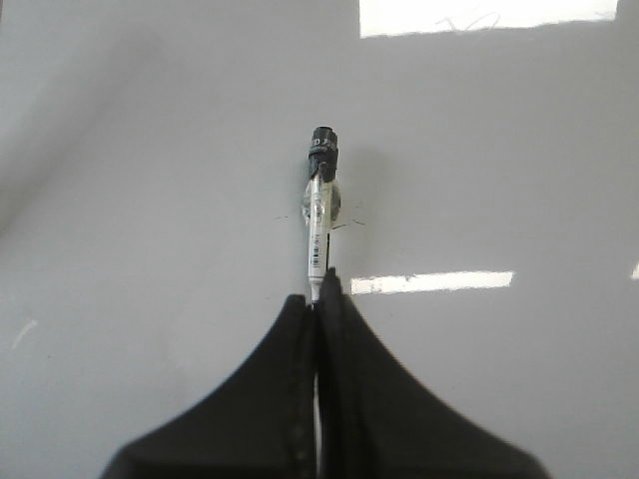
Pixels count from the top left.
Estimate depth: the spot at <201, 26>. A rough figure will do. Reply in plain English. Close to 0.41 metres.
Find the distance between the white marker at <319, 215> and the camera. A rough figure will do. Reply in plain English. 0.35 metres, roughly.
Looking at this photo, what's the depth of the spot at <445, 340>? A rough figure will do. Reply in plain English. Maybe 0.36 metres.
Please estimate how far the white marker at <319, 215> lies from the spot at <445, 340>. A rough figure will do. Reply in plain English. 0.13 metres or so.
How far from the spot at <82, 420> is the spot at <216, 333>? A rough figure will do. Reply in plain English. Roughly 0.11 metres.
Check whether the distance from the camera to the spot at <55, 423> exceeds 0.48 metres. No.
